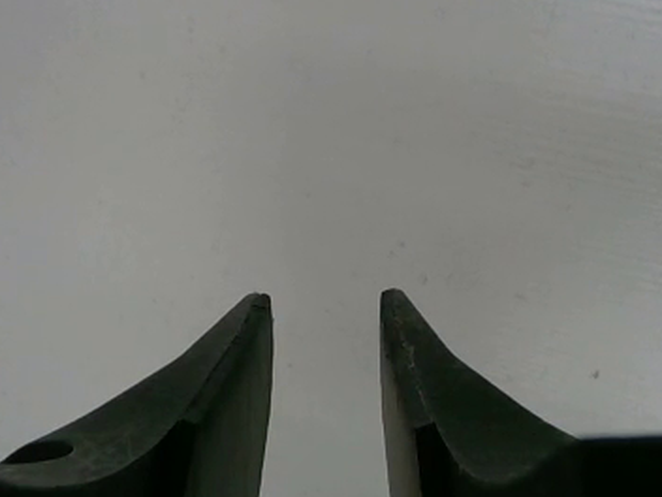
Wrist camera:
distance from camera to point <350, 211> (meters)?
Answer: About 0.345 meters
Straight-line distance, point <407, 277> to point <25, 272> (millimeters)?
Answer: About 228 millimeters
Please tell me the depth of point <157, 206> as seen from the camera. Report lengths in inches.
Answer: About 15.2 inches
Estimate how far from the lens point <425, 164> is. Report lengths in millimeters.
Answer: About 326 millimeters
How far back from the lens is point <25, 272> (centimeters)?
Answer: About 43.1 centimeters
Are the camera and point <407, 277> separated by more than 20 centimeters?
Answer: Yes
